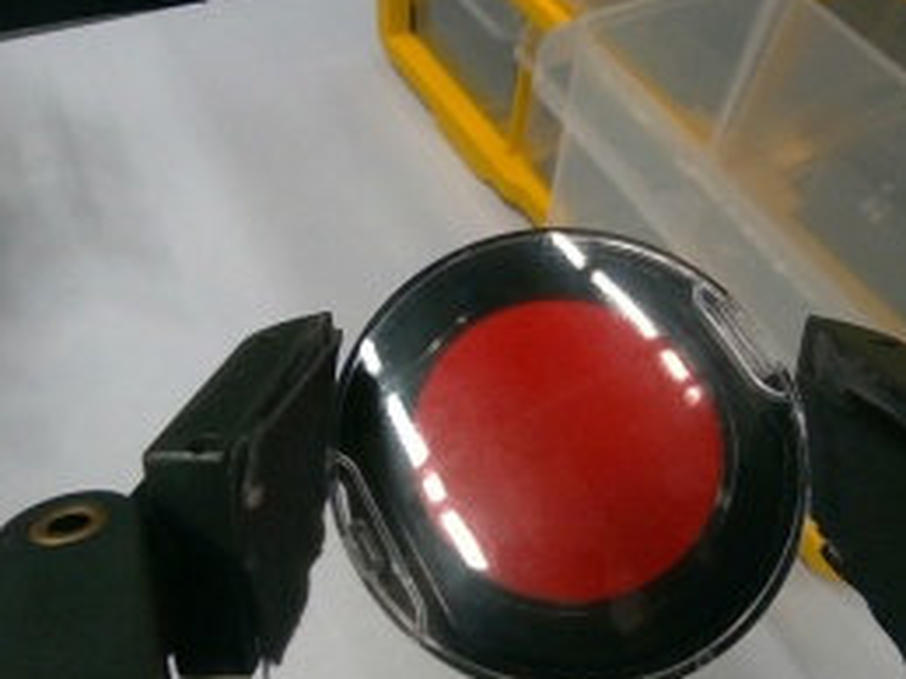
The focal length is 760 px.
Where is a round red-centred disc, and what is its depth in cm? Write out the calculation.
Location: (568, 460)
Opposite edges: (425, 451), (725, 451)
Apparent span = 725 − 425 = 300 px
Physical span ≈ 3.2 cm
Distance from the camera = focal length × physical span ÷ apparent span = 760 × 3.2 ÷ 300 = 8.1 cm
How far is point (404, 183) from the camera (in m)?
0.423
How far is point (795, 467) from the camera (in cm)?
8.0
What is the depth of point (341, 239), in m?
0.395
